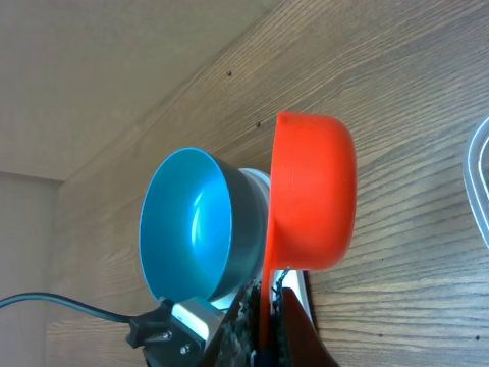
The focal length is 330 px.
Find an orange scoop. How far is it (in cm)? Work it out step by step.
Pixel: (313, 193)
Endpoints: (268, 229), (350, 236)
Size in pixels = sqrt((350 - 268)^2 + (236 - 229)^2) = 82 px
Actual size ≈ 2.3 cm
Distance from the camera = focal length * actual size / size in pixels = 330 * 2.3 / 82 = 9.3 cm
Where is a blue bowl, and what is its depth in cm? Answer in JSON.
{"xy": [202, 218], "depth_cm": 41.5}
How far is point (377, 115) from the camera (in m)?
0.324
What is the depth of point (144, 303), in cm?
55.4
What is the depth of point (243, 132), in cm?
45.2
